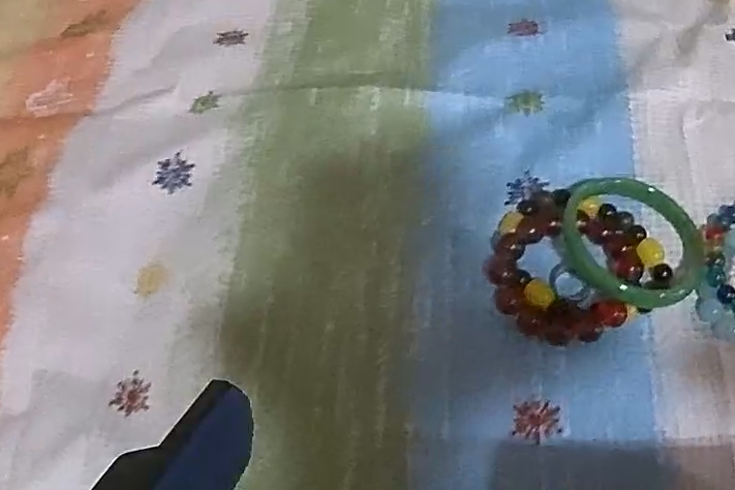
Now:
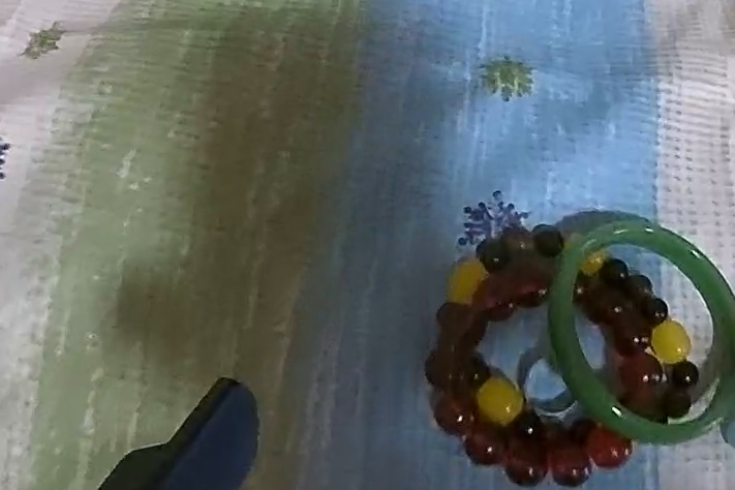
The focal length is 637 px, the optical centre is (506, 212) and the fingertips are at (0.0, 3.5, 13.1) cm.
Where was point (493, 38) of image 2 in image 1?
[515, 79]
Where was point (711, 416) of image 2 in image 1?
[684, 293]
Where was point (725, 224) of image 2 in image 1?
[684, 177]
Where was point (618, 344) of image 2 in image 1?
[614, 255]
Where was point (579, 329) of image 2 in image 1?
[588, 248]
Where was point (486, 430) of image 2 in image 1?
[531, 310]
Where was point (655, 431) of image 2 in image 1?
[645, 299]
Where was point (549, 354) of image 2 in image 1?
[569, 265]
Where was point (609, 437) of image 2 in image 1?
[613, 305]
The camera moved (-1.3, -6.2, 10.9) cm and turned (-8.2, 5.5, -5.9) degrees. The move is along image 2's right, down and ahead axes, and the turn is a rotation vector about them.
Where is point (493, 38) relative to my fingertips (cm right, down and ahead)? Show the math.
Same point in image 1: (515, 79)
Lens distortion: small
Corrected for the turn = (515, 79) rotated by (8.2, -5.5, 5.9) degrees = (472, -22)
Disparity in y = -22 − 38 = -60 px
Pixels from centre = -22 − 212 = -234 px
Depth = (focal length × move down − pixels from centre × move ahead) / disparity = (637 × (-6.2) − (-234) × 10.9) / (-60) = (-3949.4 − (-2550.6)) / (-60) = -1398.8 / (-60) = 23.3 cm
Right of the camera = (x − centre x) × depth / focal length = (493 − 506) × 23.3 / 637 = -0.5 cm
Down from the camera = (y − centre y) × depth / focal length = (38 − 212) × 23.3 / 637 = -6.4 cm
From the fingertips = (right, down, depth) − fingertips = (-0.5, -6.4, 23.3) − (0.0, 3.5, 13.1) = (-0.5, -9.9, 10.2) cm
If I closed now, would that point be between the fingertips? no
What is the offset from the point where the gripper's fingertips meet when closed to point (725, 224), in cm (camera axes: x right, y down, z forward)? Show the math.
Same point in image 1: (684, 177)
Lens distortion: small
Corrected for the turn = (684, 177) rotated by (8.2, -5.5, 5.9) degrees = (629, 102)
Disparity in y = 102 − 224 = -122 px
Pixels from centre = 102 − 212 = -110 px
Depth = (focal length × move down − pixels from centre × move ahead) / disparity = (637 × (-6.2) − (-110) × 10.9) / (-122) = (-3949.4 − (-1199)) / (-122) = -2750.4 / (-122) = 22.5 cm
Right of the camera ≈ 8.0 cm
Down from the camera ≈ 0.4 cm
From the fingertips = (right, down, depth) − fingertips = (8.0, 0.4, 22.5) − (0.0, 3.5, 13.1) = (8.0, -3.1, 9.4) cm
If I closed now, would that point be between the fingertips? no
